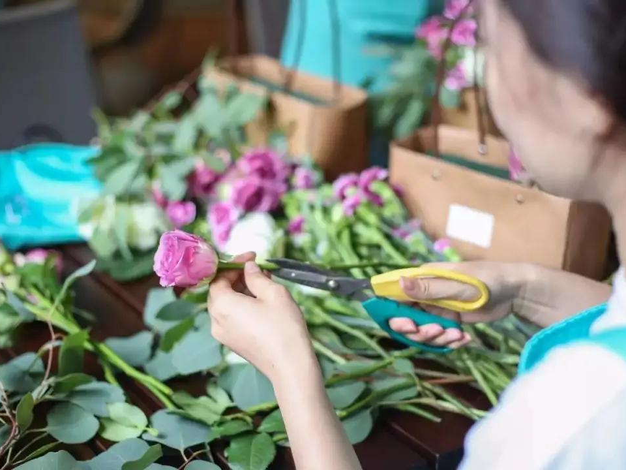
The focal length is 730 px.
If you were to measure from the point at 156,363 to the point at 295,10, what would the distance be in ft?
2.92

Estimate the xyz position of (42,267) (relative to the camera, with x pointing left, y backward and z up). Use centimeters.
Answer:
(32, -87, -4)

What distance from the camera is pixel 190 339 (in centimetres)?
76

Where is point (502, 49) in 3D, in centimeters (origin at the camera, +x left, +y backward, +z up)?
(-13, -49, 12)

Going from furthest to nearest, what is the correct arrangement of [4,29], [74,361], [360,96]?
[4,29] > [360,96] > [74,361]

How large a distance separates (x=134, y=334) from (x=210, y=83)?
0.62 metres

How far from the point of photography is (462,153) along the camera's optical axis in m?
1.04

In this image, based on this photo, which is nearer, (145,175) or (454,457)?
(454,457)

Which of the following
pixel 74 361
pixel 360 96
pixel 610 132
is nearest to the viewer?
pixel 610 132

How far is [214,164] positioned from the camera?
1.07 metres

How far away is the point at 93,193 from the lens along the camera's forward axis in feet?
3.74

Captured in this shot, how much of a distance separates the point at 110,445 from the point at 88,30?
2.81 metres

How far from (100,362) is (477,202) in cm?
49

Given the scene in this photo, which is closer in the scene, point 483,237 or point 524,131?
point 524,131

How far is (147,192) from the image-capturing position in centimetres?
106

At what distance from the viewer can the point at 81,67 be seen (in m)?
1.60

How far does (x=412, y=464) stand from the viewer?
64 cm

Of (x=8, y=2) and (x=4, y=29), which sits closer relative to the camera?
(x=4, y=29)

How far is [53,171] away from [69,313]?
42 cm

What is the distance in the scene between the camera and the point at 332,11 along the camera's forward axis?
50.6 inches

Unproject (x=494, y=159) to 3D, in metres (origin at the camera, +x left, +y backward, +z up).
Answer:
(-0.25, -1.00, 0.10)

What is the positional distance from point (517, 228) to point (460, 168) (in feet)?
0.37

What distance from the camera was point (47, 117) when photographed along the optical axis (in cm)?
158
